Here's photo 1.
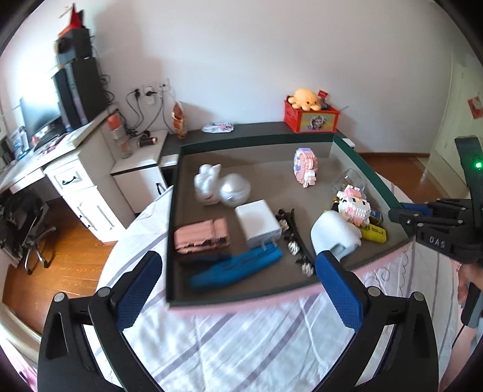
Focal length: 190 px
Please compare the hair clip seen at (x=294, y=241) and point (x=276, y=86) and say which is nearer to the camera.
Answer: the hair clip seen at (x=294, y=241)
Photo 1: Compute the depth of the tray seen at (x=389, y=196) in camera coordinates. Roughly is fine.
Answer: 19 centimetres
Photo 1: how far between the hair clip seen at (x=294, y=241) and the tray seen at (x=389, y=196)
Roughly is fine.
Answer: 15 centimetres
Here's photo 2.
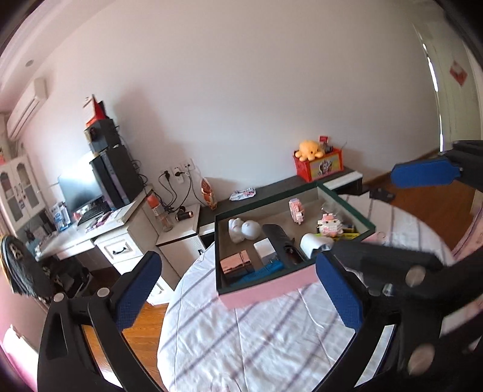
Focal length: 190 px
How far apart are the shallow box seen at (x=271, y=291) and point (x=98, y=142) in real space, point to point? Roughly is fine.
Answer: 125 centimetres
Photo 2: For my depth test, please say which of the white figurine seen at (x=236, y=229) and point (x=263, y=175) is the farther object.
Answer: point (x=263, y=175)
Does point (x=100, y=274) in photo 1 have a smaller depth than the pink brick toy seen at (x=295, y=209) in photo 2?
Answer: no
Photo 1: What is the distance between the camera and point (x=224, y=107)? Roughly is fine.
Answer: 110 centimetres
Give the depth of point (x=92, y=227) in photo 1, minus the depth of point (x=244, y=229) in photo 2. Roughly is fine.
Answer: 50 centimetres
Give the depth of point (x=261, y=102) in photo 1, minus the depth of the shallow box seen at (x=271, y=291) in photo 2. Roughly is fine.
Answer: 85 centimetres
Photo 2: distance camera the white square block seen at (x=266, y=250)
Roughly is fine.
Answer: 34 centimetres
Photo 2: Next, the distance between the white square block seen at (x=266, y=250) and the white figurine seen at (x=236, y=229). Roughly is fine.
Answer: 9 centimetres
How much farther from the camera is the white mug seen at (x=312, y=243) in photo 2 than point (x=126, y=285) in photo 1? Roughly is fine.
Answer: 22 centimetres
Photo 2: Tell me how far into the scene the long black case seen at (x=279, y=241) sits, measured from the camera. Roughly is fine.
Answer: 34 centimetres
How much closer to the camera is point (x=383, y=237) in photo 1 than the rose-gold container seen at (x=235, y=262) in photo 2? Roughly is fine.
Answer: 12 centimetres
